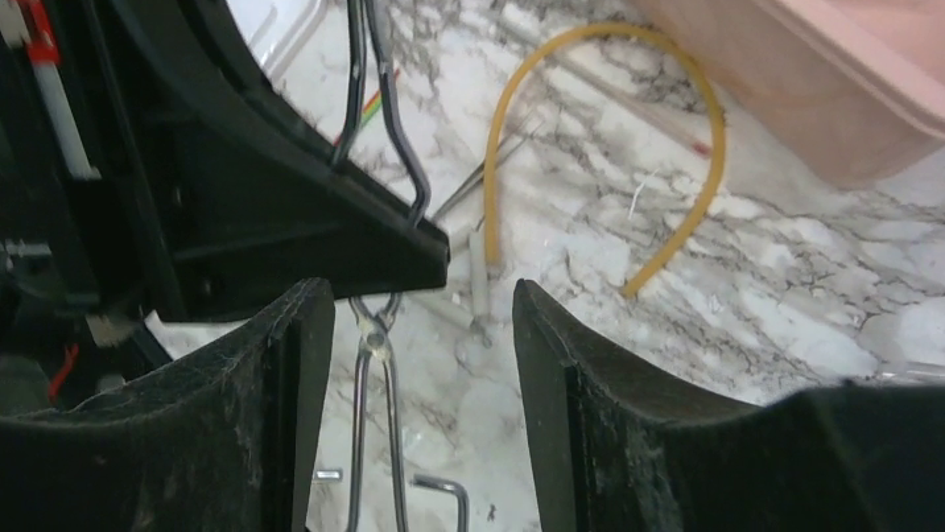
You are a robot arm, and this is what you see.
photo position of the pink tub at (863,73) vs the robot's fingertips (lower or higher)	Higher.
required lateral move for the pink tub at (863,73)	Right.
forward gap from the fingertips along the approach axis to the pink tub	10.5 cm.
